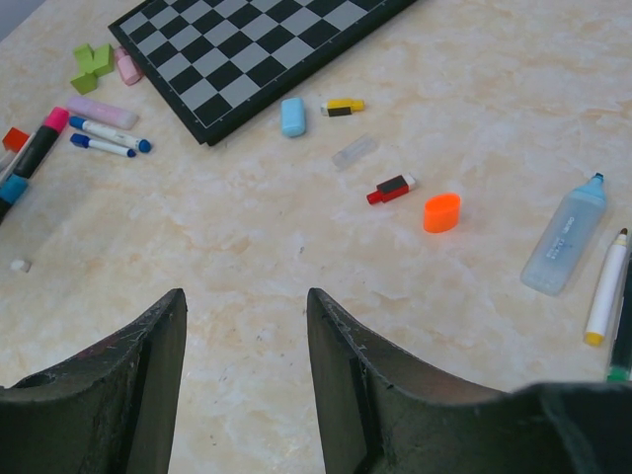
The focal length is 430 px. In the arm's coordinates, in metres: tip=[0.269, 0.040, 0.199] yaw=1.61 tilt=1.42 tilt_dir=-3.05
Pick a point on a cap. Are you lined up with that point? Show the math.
Cap: pixel (442, 204)
Going straight down, the gripper lands at: (330, 401)
Gap right in the image ~ 0.100 m
Gap up in the image ~ 0.126 m
Image right, in the arm's axes = (cos(yaw), sin(yaw)) = (cos(1.61), sin(1.61)) = (-0.039, 0.999)
Image up, in the arm's axes = (-sin(yaw), cos(yaw)) = (-0.999, -0.039)
Move = gap right * image right + gap up * image up = 0.100 * (-0.039, 0.999) + 0.126 * (-0.999, -0.039) = (-0.130, 0.095) m
Target = tip + move = (0.269, 0.040) + (-0.130, 0.095) = (0.139, 0.135) m
Distance to move = sqrt((-0.130)**2 + 0.095**2) = 0.161 m
Lined up (within 0.02 m)? 0.161 >= 0.02, so no
